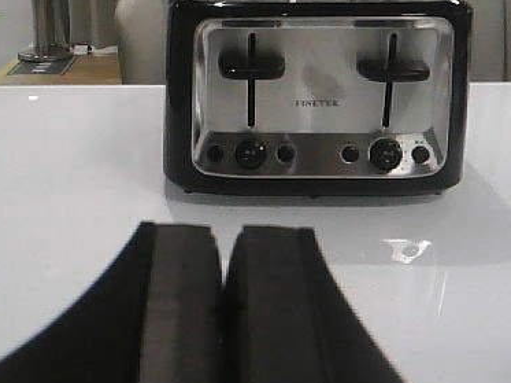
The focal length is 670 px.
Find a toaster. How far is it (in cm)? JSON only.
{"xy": [315, 83], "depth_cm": 56.1}
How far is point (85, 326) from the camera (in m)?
0.085
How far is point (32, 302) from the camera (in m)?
0.450
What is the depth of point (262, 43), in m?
0.549
